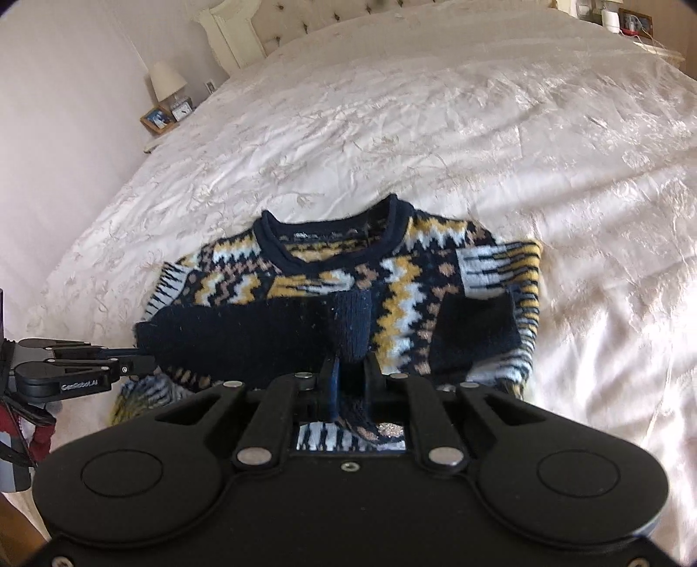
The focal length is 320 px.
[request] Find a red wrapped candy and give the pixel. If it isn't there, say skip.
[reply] skip
[request] Is a padded headboard visible? Reply YES or NO.
[reply] YES
